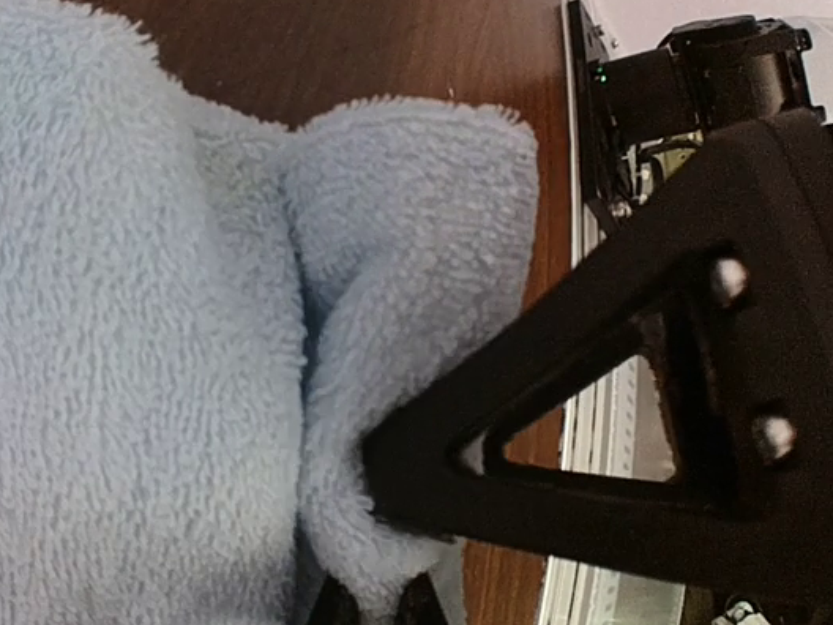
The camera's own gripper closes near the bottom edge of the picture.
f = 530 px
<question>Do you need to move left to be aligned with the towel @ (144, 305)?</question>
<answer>yes</answer>
